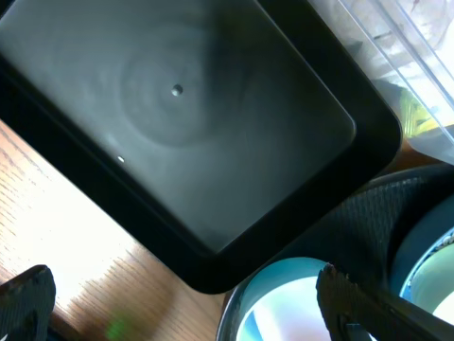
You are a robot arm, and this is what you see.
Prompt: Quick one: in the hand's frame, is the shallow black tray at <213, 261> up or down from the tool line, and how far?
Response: The TCP, moving up or down in the end effector's frame to center on the shallow black tray at <213, 261>, needs to go 11.6 cm down.

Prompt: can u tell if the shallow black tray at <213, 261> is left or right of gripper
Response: In this image, the shallow black tray at <213, 261> sits on the gripper's right.

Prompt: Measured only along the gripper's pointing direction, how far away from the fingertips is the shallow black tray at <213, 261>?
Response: The forward distance from the fingertips along the gripper's axis to the shallow black tray at <213, 261> is 13.5 cm.

